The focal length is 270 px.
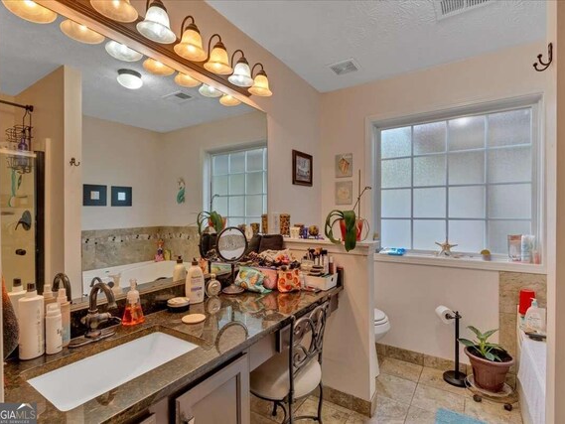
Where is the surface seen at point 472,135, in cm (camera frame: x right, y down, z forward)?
(167, -67, 234)

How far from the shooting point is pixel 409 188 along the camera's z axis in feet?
8.54

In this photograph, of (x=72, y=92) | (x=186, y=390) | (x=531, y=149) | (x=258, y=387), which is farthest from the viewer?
(x=531, y=149)

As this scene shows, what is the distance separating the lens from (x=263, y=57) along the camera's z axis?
2.14m

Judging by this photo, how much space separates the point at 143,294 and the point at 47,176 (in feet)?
2.09

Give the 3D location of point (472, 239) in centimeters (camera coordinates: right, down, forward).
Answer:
(167, 24, 233)

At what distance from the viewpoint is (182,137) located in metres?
1.62

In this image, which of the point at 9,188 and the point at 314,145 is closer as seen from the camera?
the point at 9,188

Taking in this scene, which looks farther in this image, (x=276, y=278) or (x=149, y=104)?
(x=276, y=278)

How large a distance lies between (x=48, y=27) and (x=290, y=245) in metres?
1.67

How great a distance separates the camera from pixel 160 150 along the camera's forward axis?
1507 mm

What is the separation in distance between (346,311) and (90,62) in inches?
75.5

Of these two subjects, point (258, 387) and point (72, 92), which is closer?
point (72, 92)

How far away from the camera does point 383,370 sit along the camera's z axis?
2.29m

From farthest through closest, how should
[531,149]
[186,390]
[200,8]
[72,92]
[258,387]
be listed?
[531,149], [200,8], [258,387], [72,92], [186,390]

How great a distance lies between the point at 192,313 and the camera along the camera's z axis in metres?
1.34

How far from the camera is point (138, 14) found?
1.32 meters

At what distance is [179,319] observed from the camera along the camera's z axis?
1264mm

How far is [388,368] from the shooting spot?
91.1 inches

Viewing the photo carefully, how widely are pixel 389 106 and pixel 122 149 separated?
2.27 metres

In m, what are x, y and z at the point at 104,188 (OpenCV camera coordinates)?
(-0.80, -0.11, 1.26)

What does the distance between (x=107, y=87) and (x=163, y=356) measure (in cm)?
120

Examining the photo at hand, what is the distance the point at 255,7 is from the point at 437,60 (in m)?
1.56
